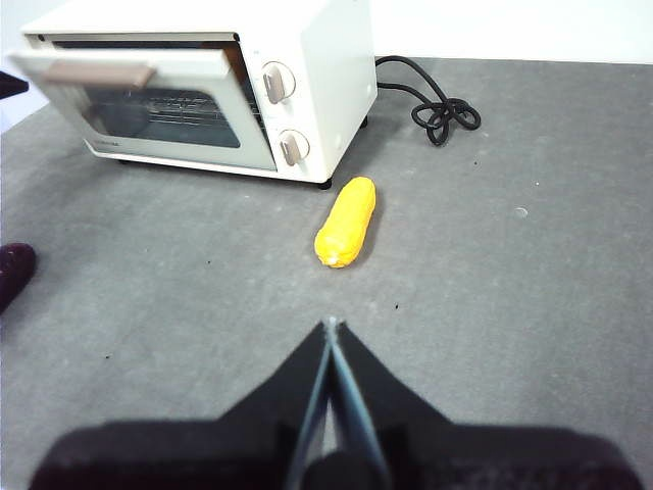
A grasp on the yellow corn cob requires a jaw opening of about 4.4 cm.
A straight line from the yellow corn cob at (347, 221) to the table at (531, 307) would be 18.8 cm long.
The z-distance from the camera to the table is 40.6 cm.
Looking through the camera, the yellow corn cob is about 46.6 cm away.
